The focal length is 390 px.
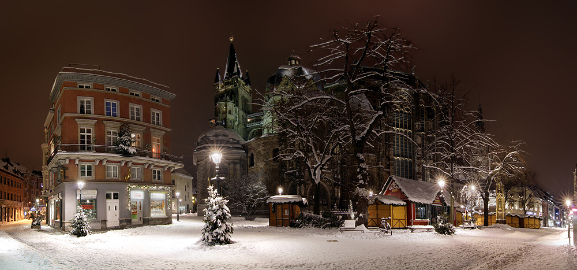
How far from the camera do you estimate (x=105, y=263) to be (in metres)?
12.4

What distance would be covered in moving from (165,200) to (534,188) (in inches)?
2296

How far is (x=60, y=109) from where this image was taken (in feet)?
102

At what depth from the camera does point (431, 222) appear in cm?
3081

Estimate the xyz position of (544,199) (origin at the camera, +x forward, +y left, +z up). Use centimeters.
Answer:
(7756, -5073, -1278)

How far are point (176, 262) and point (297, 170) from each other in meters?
33.9

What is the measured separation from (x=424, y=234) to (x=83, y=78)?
2669cm

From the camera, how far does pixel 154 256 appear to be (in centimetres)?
1369

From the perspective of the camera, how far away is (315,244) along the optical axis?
17078 millimetres

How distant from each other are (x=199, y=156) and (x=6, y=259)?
4878 centimetres

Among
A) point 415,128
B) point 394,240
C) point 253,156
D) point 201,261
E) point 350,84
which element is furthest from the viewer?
point 253,156

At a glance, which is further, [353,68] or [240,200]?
[240,200]

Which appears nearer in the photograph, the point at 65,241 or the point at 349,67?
the point at 65,241

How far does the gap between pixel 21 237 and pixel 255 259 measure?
18.8 metres

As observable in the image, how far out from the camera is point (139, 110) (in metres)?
33.2

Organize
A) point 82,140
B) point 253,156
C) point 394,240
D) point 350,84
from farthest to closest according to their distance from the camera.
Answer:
point 253,156 > point 82,140 > point 350,84 > point 394,240

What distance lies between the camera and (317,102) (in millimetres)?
27875

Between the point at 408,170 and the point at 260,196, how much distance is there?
19142mm

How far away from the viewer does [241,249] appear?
49.5 feet

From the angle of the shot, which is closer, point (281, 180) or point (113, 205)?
point (113, 205)

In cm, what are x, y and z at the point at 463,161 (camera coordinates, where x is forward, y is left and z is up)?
(3906, -1745, -264)

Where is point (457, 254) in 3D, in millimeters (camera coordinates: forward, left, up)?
(14156, -6093, -4312)

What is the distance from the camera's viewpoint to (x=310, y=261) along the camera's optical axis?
12570 millimetres
